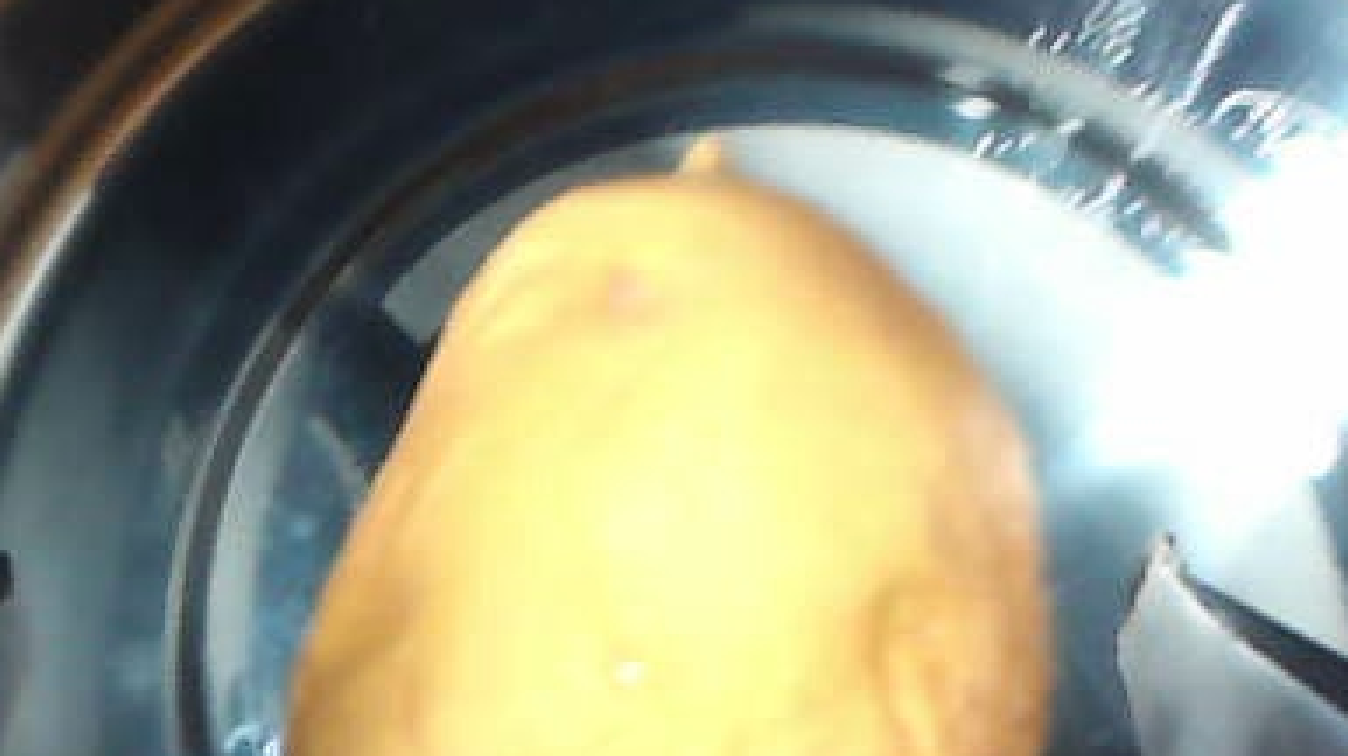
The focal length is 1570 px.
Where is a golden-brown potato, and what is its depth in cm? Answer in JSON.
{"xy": [663, 512], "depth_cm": 11.1}
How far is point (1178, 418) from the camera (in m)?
0.18
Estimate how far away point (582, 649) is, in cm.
10.9
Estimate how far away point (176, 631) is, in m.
0.18
